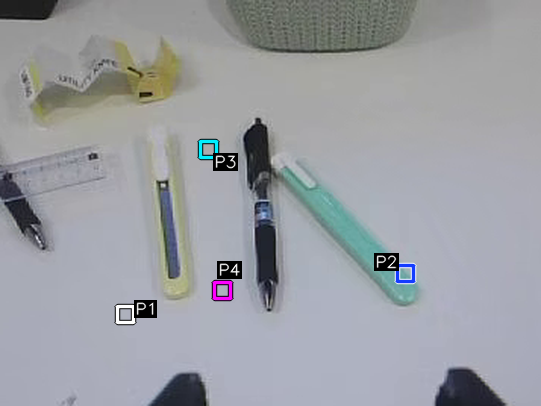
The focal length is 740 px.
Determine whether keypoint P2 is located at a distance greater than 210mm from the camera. yes
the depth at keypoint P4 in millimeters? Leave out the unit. 403
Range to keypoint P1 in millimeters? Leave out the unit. 397
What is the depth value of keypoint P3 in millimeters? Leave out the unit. 476
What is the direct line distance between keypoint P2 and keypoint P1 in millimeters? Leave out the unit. 150
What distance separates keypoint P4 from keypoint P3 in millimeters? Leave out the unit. 110
